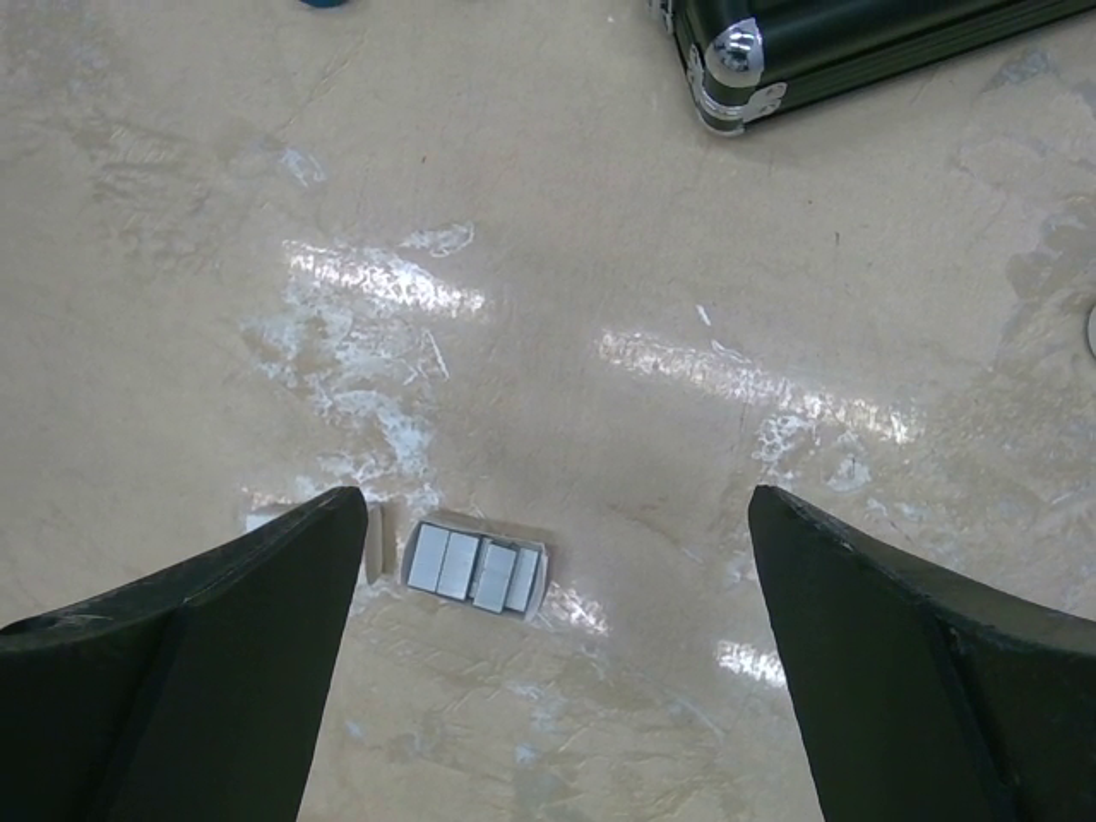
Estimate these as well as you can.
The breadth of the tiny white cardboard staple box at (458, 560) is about 3.3 centimetres.
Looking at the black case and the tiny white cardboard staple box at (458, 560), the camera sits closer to the black case.
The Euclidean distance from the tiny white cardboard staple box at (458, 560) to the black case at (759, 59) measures 21.6 centimetres.
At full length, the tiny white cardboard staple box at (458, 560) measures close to 6.0 centimetres.
